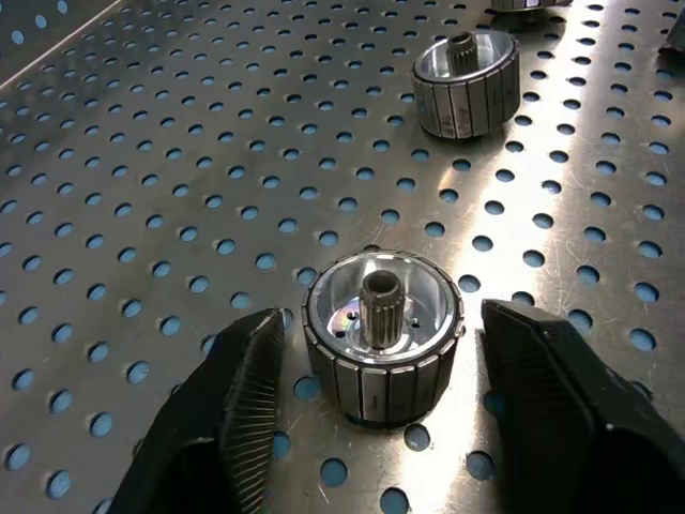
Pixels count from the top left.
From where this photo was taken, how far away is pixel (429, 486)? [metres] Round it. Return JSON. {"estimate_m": 0.09}
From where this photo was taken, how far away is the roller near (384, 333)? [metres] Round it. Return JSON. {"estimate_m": 0.09}
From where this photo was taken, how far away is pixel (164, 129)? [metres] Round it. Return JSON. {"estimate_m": 0.18}
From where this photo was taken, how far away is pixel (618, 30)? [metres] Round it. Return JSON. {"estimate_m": 0.19}
